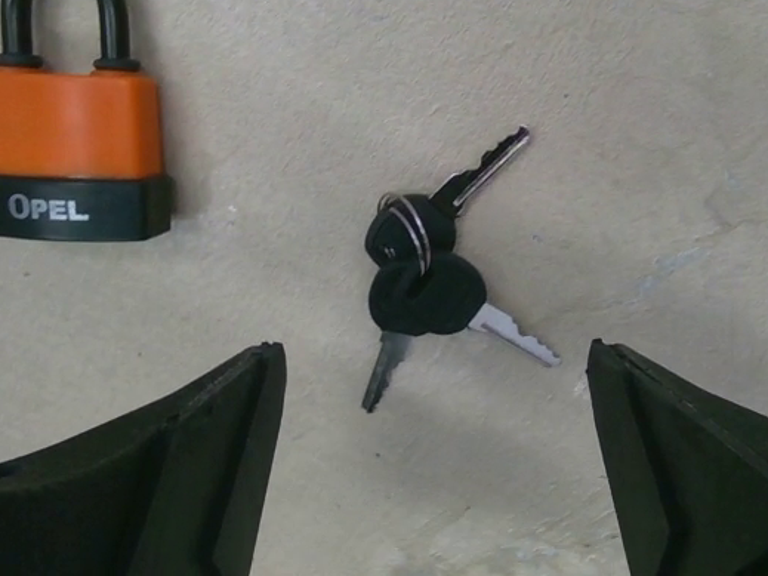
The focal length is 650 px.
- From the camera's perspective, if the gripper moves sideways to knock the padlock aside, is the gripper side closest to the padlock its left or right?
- Left.
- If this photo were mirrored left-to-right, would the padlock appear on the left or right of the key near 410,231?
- Right.
